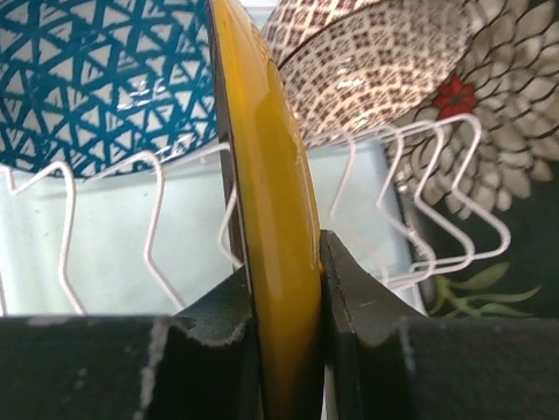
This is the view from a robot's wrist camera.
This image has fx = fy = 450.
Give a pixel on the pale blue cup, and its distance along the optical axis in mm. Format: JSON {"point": null, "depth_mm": null}
